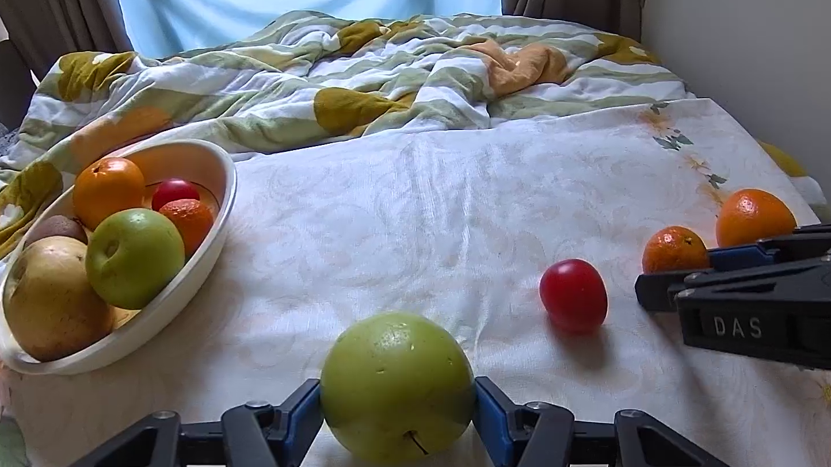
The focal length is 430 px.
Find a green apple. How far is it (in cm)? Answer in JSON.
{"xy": [396, 386], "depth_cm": 11.8}
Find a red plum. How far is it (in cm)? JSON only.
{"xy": [572, 295], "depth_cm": 17.1}
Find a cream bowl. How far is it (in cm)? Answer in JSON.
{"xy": [213, 248], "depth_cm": 20.2}
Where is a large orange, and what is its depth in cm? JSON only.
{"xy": [754, 218], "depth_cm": 16.9}
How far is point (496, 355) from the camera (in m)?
0.18
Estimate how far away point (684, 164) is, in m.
0.25
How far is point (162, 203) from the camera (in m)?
0.23
